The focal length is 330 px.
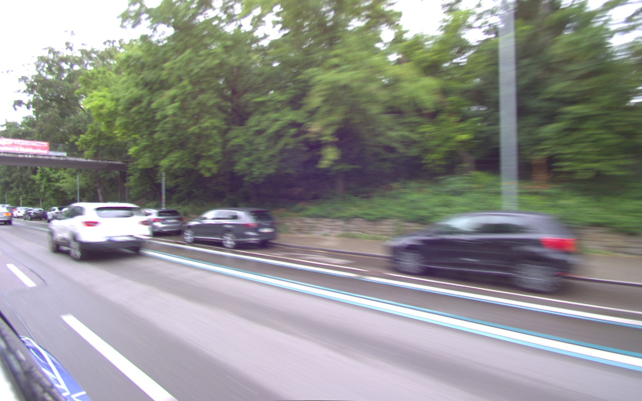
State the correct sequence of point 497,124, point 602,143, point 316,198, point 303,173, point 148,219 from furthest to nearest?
point 303,173 → point 316,198 → point 497,124 → point 602,143 → point 148,219

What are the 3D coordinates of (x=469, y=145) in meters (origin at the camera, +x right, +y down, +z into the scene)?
(6.89, -2.34, 14.96)

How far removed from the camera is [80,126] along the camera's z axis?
31195 millimetres

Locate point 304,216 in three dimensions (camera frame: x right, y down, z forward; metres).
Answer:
(-0.58, 0.85, 16.70)

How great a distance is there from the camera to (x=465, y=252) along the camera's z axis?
6.84 m

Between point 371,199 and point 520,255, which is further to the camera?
point 371,199

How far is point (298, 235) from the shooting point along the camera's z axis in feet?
54.7

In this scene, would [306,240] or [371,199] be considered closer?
[306,240]

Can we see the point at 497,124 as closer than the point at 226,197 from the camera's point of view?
Yes

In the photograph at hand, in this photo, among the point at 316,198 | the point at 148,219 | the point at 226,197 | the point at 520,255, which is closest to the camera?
the point at 520,255

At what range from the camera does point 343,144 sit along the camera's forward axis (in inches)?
648

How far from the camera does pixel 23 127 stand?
52.7m

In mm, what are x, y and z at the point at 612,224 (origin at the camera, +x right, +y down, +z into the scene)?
(8528, 712, 9611)

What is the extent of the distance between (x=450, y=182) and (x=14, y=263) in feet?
52.3

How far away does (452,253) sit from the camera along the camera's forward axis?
6913 millimetres

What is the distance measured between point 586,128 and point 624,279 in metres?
6.09

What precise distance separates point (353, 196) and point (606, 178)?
10.2m

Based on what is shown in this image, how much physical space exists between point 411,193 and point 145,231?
10.8m

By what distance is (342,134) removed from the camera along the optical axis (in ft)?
53.3

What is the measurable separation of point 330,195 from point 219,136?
6639 mm

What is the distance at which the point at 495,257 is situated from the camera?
6.45 metres

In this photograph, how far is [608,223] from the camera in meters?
9.69

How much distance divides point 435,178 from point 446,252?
11.0 metres
